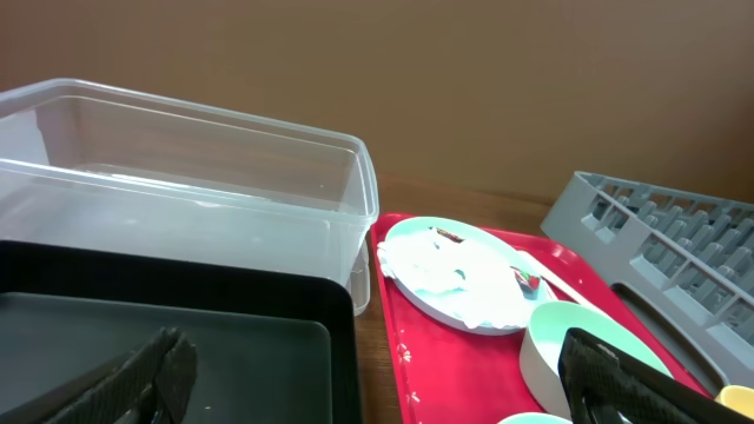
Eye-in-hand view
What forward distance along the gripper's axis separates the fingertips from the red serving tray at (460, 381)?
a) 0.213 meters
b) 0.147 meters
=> b) 0.147 meters
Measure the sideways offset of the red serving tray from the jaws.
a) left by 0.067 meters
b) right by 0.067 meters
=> b) right by 0.067 meters
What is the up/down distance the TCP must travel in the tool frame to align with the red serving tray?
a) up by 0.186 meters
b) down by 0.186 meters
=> b) down by 0.186 meters
